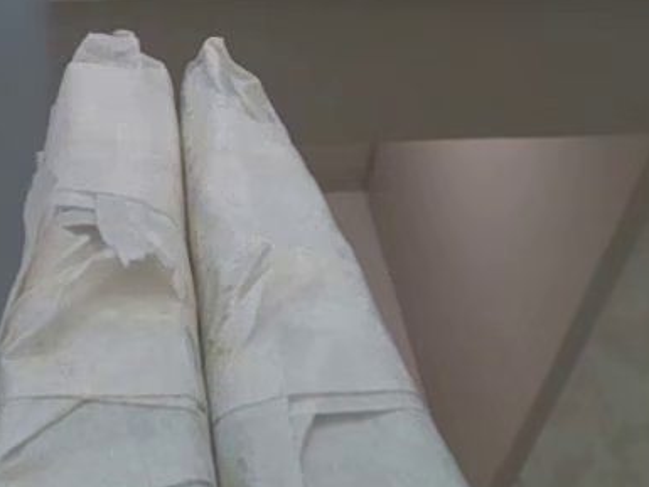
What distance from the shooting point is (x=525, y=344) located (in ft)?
2.373

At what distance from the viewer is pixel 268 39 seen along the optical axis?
1.486ft

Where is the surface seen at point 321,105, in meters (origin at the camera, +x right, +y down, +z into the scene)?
(-0.003, -0.060, 0.486)

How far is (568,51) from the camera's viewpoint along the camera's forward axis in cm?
49.6

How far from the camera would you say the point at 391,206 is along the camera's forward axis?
3.174ft

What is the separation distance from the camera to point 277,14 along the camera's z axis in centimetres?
44.4

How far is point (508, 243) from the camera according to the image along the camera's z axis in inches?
29.11

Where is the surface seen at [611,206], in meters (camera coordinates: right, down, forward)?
(0.141, -0.020, 0.607)

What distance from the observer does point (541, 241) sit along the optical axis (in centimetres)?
68.8

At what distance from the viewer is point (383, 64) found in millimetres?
477

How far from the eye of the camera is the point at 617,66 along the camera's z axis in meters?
0.508
